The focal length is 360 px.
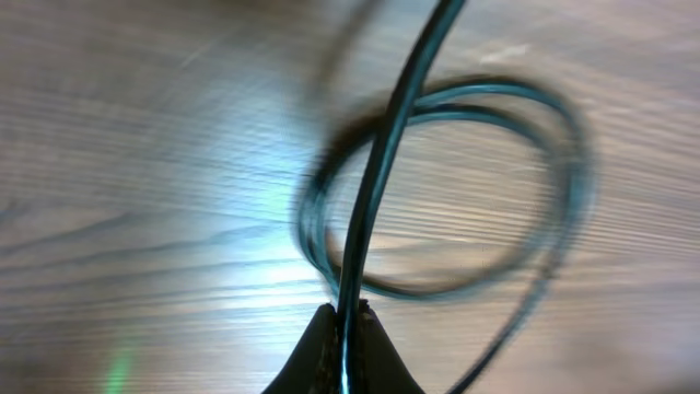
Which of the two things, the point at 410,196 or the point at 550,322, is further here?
the point at 550,322

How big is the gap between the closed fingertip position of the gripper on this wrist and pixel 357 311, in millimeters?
9

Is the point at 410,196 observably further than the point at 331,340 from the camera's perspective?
Yes

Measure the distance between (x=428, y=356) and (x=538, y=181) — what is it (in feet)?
0.447

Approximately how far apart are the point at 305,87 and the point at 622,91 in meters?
0.105

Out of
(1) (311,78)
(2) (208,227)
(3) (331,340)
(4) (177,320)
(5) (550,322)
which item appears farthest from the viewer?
(5) (550,322)

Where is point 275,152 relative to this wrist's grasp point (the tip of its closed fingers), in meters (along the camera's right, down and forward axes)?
(-0.024, -0.048, 0.021)

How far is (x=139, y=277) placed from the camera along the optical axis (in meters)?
0.146

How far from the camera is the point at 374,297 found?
0.174 meters

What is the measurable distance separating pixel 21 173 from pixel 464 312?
197 mm

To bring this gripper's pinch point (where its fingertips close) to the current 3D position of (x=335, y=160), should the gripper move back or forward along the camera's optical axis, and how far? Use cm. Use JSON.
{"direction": "forward", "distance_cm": 2.6}

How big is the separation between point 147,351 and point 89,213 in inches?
3.71

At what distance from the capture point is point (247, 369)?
205 mm

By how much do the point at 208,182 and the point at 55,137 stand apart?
4.4cm

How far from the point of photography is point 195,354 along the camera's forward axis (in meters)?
0.188

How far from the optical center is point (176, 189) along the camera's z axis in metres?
0.121

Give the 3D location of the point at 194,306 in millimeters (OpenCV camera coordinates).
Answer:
(-72, 50, 162)

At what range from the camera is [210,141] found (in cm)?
11.1

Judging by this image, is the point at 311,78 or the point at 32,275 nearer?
the point at 311,78

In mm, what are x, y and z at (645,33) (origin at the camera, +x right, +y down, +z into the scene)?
(89, -49, 106)

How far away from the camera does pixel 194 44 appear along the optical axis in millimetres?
93

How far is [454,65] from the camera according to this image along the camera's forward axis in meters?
0.105

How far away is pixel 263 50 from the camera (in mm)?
96

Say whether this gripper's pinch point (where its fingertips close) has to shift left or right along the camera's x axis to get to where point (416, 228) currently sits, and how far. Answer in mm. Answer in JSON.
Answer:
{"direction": "right", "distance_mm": 28}

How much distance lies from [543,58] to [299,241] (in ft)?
0.347

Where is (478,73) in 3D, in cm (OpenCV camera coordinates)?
(3.9, -3.8, 10.8)

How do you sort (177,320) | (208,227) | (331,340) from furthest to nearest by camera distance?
1. (177,320)
2. (208,227)
3. (331,340)
